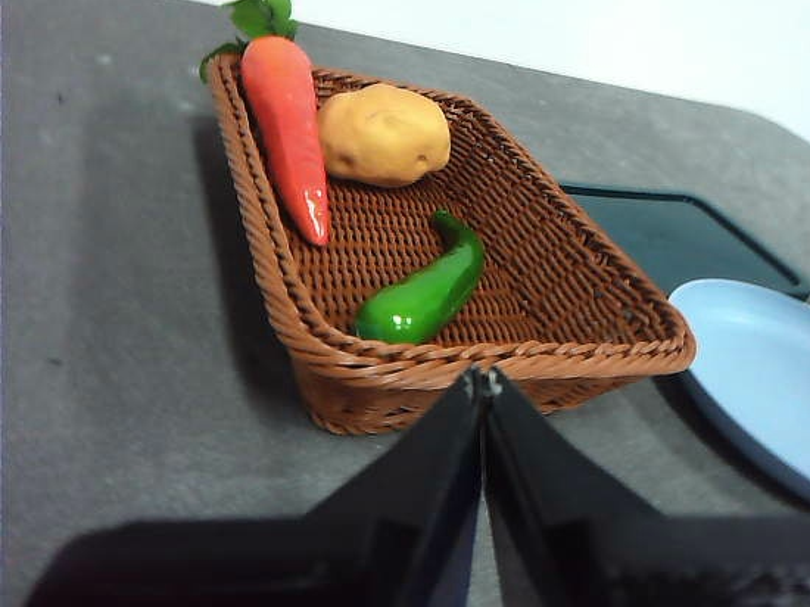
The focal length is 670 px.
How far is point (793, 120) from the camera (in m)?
1.237
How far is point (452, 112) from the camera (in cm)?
49.3
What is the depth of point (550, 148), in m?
0.671
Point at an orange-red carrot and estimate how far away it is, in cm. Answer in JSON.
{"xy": [287, 136], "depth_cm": 37.3}
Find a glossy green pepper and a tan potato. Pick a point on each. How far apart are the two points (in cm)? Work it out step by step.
Glossy green pepper: at (426, 295), depth ≈ 30.4 cm
Tan potato: at (383, 136), depth ≈ 40.6 cm
Difference across the image ≈ 9.7 cm
Depth difference = 40.6 - 30.4 = 10.2 cm
Total distance = √(difference across the image² + depth difference²) = √(9.7² + 10.2²) = 14.1 cm
